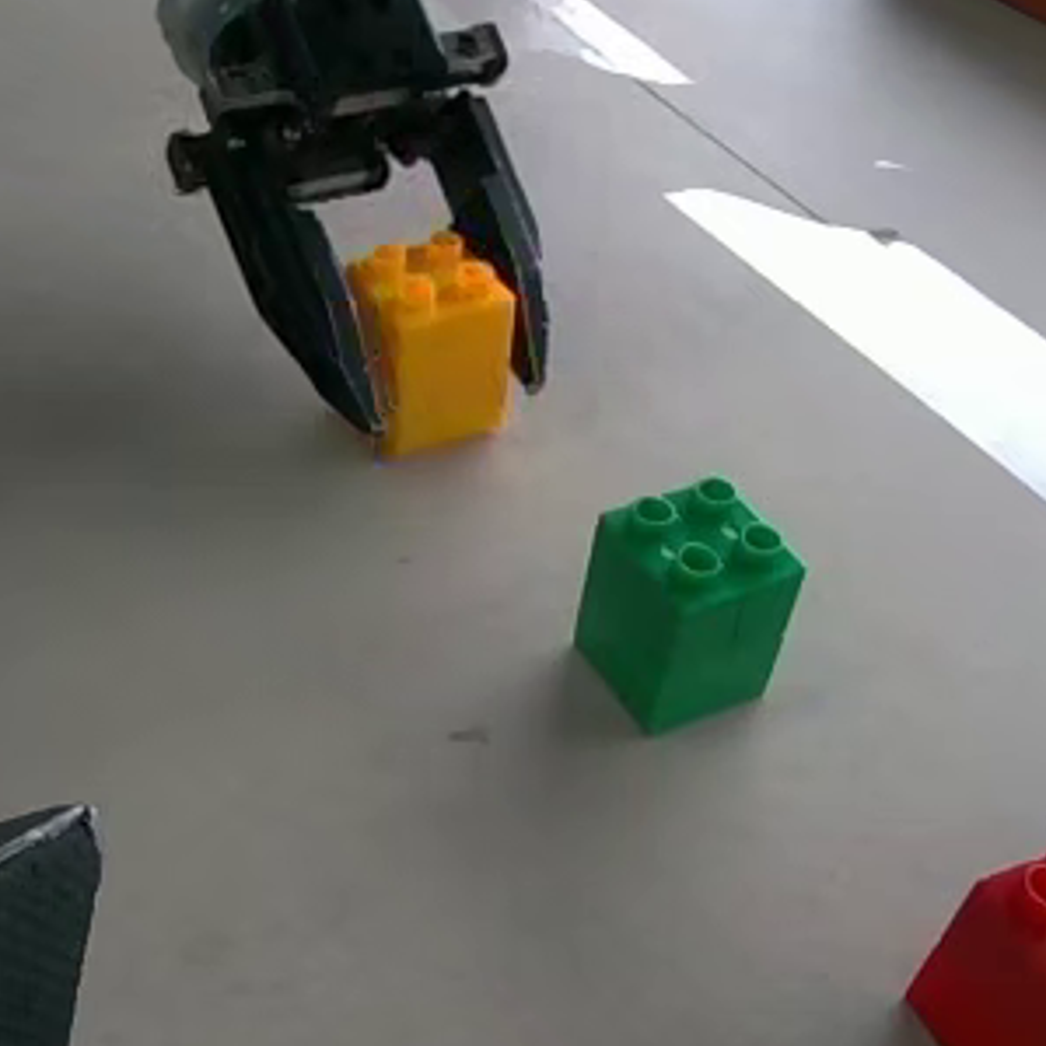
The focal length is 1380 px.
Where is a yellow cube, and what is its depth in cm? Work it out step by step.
Position in the image: (435, 309)
Opposite edges: (425, 246), (457, 439)
Size in the image = √((457 - 425)² + (439 - 246)²) = 196 px
Actual size ≈ 4.6 cm
Distance from the camera = focal length · actual size / size in the image = 1380 · 4.6 / 196 = 32.4 cm
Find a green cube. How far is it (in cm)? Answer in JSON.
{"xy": [690, 578], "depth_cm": 26.2}
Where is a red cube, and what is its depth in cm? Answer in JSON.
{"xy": [995, 991], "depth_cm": 22.6}
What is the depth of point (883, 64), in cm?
52.3
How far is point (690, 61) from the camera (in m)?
0.508
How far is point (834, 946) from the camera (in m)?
0.254
